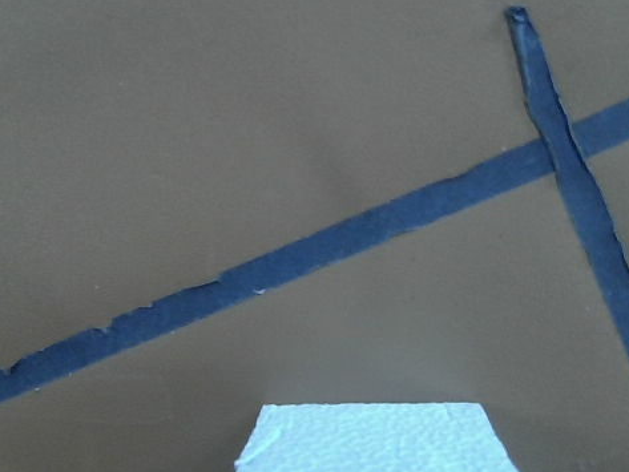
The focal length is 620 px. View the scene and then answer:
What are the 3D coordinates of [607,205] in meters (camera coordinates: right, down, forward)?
(0.076, -0.008, 0.163)

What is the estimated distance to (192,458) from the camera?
0.177 metres

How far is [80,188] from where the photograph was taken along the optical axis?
17.1 cm

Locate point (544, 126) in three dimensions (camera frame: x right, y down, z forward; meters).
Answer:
(0.060, -0.028, 0.162)

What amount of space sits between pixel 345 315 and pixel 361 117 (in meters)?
0.054

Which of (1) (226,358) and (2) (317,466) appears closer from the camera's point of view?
(2) (317,466)

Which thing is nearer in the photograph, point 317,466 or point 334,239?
point 317,466

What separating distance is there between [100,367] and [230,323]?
40mm

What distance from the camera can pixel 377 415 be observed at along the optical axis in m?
0.158

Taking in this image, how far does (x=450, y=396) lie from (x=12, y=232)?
0.428 ft

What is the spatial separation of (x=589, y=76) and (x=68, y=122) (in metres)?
0.140

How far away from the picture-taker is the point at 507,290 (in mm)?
167

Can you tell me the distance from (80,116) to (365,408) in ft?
0.365

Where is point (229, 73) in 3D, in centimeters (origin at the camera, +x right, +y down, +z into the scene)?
(-2.3, -4.4, 16.6)

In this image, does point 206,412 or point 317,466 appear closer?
point 317,466

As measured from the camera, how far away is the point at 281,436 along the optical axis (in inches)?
5.75

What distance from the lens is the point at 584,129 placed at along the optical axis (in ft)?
0.528

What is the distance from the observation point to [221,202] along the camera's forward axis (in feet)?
0.555

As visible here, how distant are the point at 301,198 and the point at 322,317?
0.033 metres

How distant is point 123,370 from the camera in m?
0.175

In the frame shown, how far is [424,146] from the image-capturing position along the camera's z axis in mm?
164
